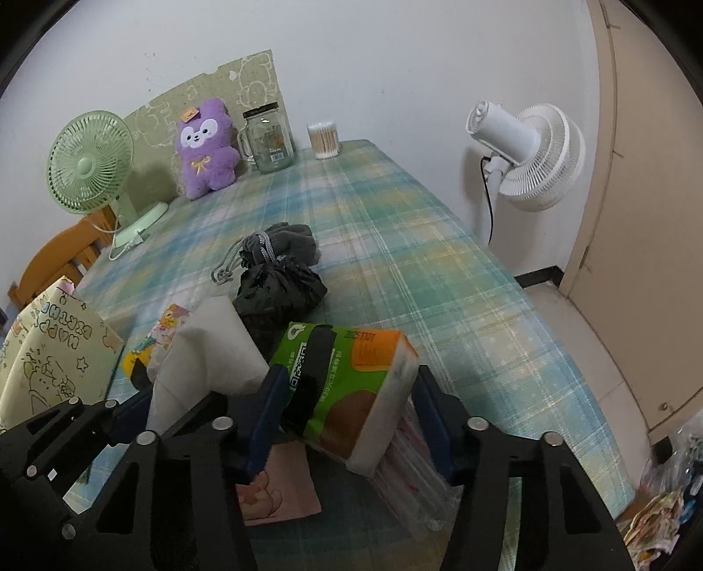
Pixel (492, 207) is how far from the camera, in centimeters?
about 56.4 centimeters
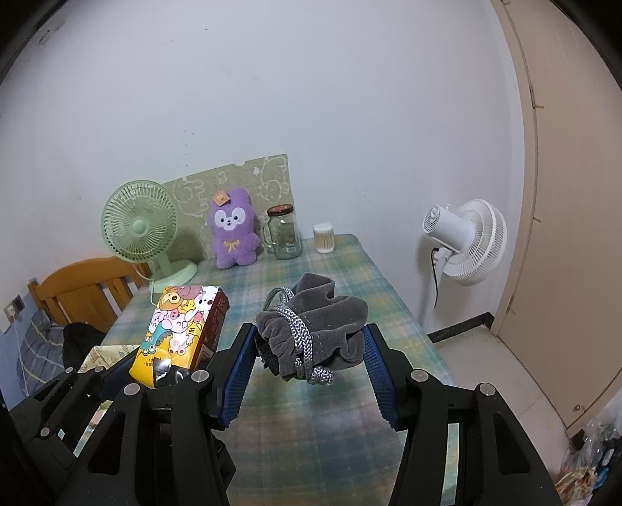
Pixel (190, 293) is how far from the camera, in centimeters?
about 14.1 centimeters
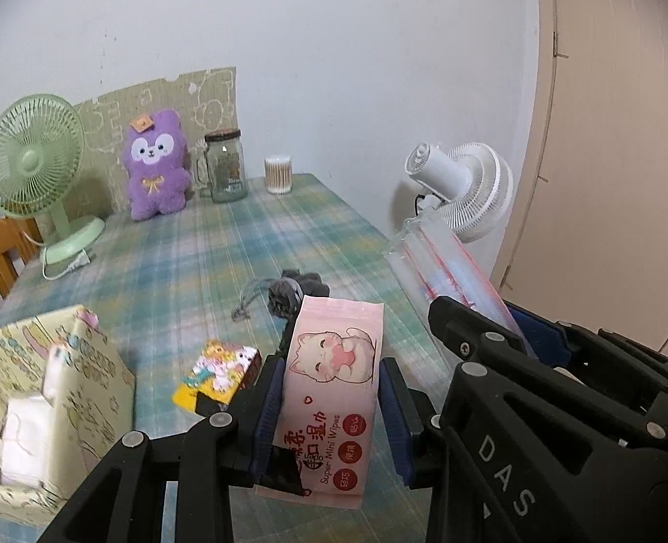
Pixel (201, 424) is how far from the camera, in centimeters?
about 7.0 centimeters
